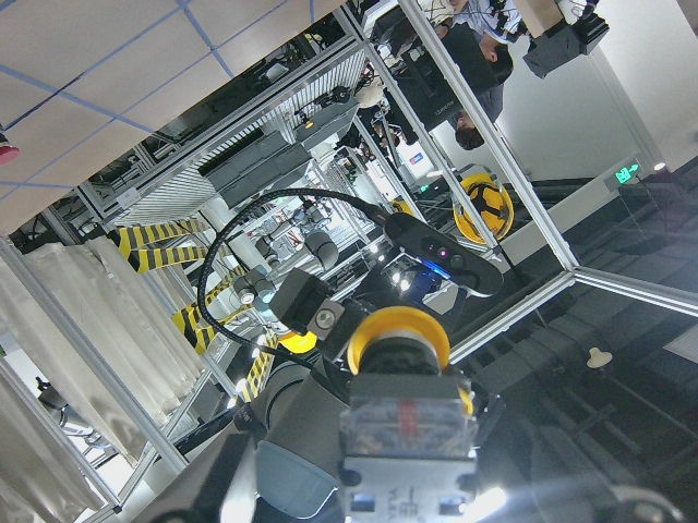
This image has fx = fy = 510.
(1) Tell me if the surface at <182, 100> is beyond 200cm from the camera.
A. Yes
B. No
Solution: B.
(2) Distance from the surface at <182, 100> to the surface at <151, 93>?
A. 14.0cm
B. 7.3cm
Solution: A.
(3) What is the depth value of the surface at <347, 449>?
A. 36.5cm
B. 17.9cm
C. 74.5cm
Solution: B.
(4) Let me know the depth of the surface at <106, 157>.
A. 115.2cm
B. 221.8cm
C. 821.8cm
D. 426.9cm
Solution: A.
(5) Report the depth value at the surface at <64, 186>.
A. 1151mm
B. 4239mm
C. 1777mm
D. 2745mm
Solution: A.
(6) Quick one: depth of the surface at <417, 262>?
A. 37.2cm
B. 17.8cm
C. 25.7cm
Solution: A.
